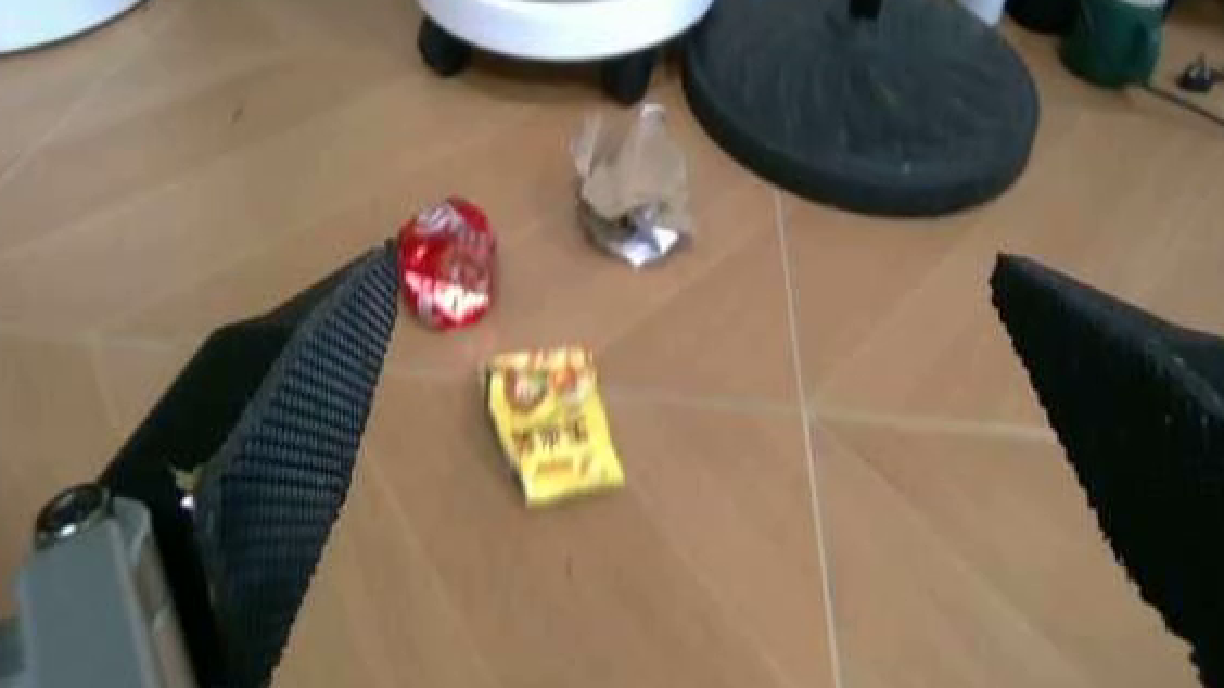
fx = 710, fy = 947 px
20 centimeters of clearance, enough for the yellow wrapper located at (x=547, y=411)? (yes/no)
Yes.
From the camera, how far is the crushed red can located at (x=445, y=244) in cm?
60.9
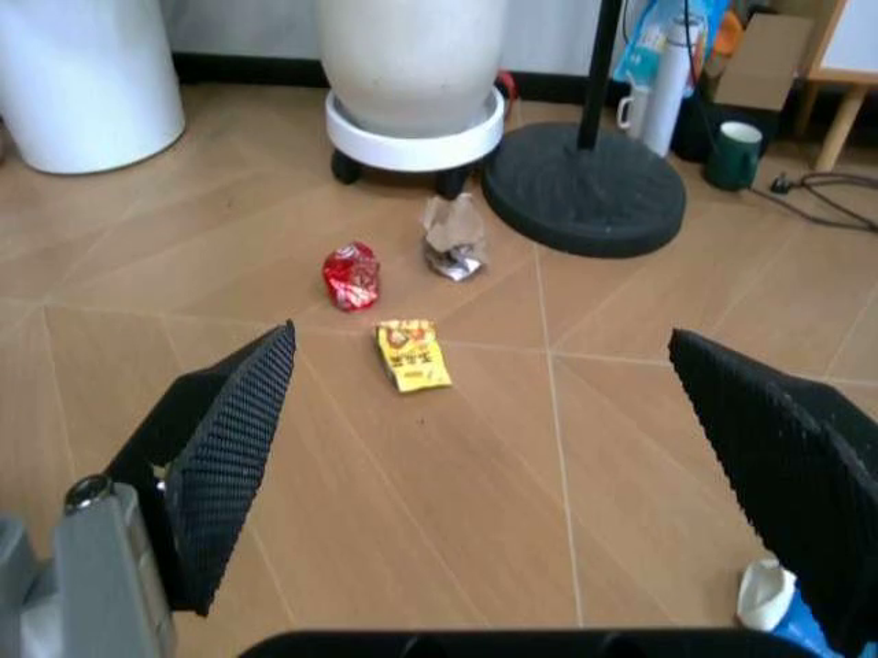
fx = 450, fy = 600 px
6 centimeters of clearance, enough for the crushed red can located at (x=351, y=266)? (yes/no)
No.
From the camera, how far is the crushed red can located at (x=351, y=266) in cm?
69.9
